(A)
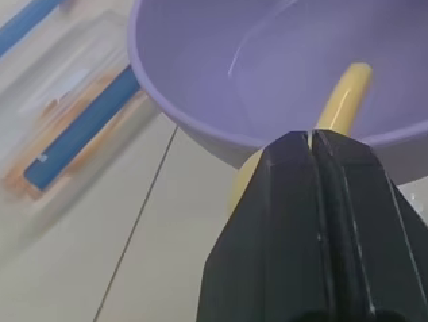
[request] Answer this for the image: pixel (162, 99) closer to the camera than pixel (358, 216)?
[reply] nope
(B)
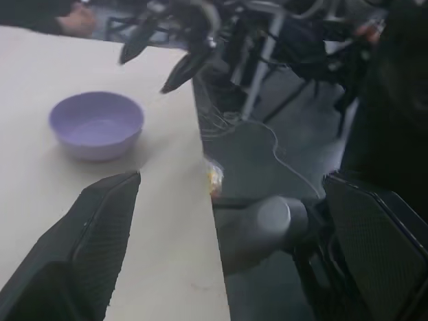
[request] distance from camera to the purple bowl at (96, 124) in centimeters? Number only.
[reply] 42.5
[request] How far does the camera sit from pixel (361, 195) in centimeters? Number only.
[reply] 8.0
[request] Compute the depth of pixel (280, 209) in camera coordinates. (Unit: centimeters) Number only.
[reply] 49.5
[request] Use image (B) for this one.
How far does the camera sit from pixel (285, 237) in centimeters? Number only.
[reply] 47.8
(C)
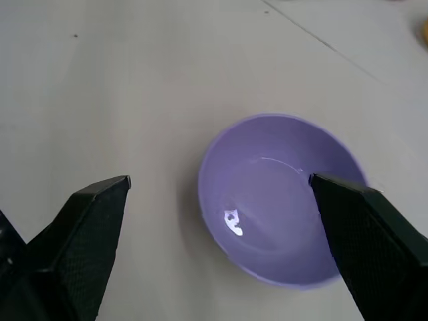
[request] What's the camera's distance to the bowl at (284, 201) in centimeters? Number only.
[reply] 24.1
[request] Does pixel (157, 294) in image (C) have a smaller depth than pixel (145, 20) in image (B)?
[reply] yep
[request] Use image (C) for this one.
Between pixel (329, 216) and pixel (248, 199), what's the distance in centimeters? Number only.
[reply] 14.9
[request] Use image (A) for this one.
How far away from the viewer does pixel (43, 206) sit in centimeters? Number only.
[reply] 40.3
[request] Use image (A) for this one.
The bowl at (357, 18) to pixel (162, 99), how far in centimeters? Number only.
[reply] 9.7
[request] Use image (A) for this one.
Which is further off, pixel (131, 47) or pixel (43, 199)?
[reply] pixel (43, 199)
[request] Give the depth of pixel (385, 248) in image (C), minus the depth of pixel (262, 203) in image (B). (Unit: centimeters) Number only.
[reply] -46.1
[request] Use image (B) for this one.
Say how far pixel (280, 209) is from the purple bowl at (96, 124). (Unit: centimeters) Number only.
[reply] 34.5
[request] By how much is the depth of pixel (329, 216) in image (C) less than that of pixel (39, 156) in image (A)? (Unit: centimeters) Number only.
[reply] 27.2
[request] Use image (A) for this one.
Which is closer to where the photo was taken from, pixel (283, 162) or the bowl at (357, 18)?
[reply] pixel (283, 162)
